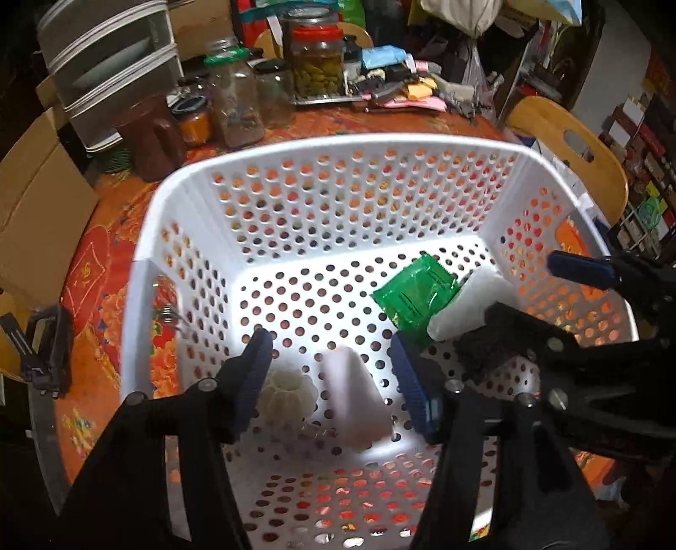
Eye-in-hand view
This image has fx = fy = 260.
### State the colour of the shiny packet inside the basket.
Green

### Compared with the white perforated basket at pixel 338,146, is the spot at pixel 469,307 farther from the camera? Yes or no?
yes

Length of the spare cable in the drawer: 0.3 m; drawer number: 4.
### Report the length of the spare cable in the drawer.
The spare cable in the drawer is 0.3 m long.

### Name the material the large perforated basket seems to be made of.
White plastic

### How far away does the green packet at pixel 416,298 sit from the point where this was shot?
Roughly 21 cm.

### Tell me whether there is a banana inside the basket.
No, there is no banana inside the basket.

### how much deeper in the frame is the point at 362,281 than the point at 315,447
The gap is 7 cm.

